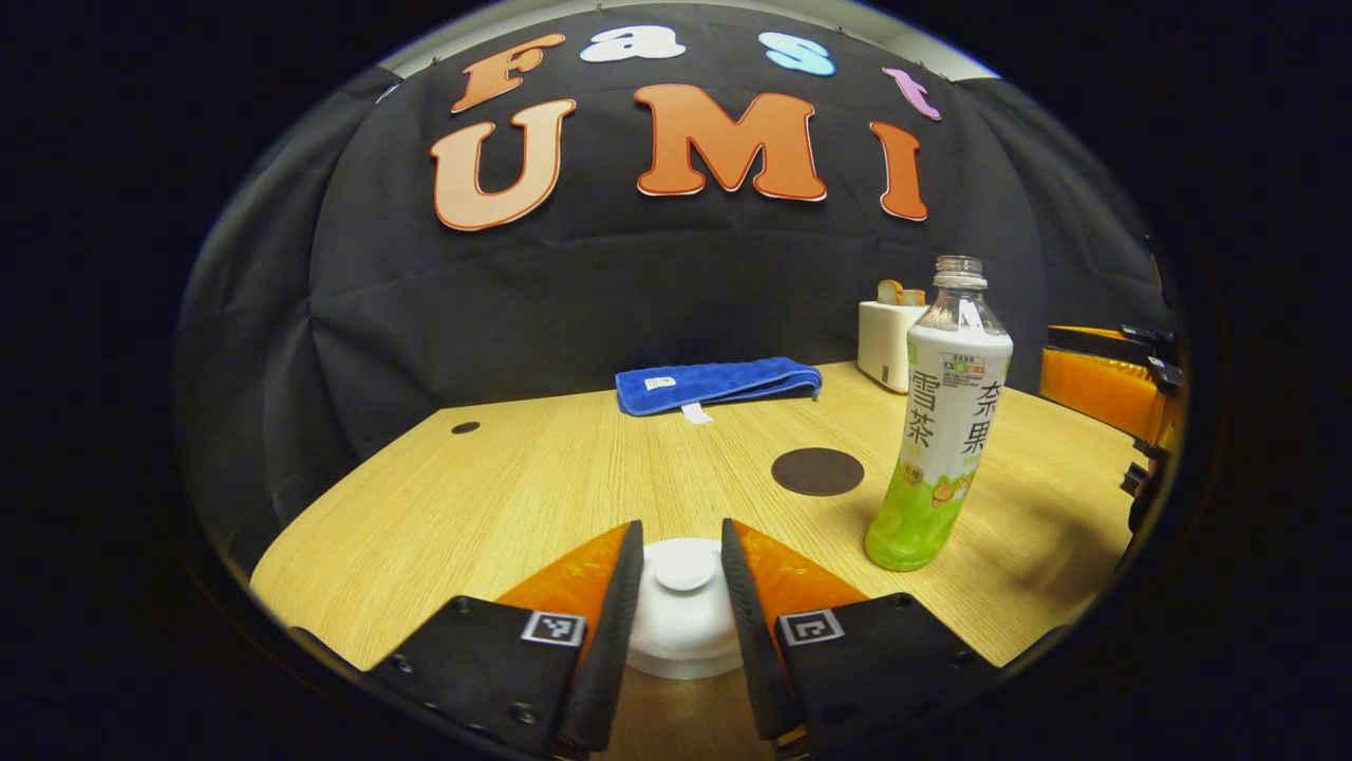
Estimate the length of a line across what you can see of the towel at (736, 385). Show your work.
Real size ≈ 35.9 cm
Opposite edges: (617, 396), (822, 378)
Size in pixels = √((822 − 617)² + (396 − 378)²) = 206 px
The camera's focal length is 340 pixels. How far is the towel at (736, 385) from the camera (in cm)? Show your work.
Depth = focal length × real size ÷ size in pixels = 340 × 35.9 ÷ 206 = 59.3 cm
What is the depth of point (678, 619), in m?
0.096
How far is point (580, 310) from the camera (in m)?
0.596
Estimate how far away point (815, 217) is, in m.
0.549
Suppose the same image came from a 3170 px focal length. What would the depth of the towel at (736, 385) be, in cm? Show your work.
Depth = focal length × real size ÷ size in pixels = 3170 × 35.9 ÷ 206 = 552.4 cm
